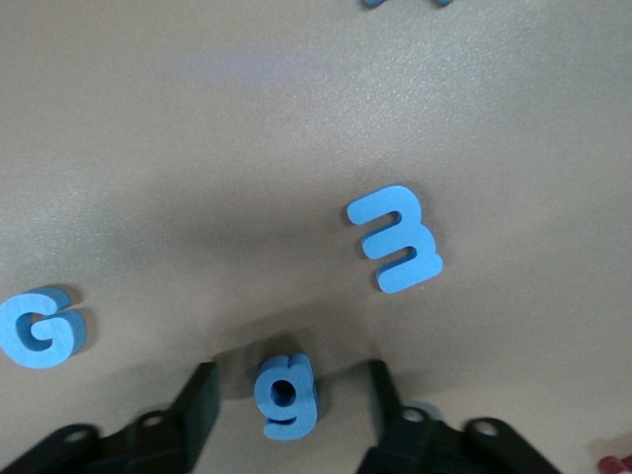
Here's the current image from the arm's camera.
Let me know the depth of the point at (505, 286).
14.2 centimetres.
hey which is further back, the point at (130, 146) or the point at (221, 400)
The point at (221, 400).
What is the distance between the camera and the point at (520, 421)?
15.4 centimetres.
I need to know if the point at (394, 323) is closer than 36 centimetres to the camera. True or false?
True.
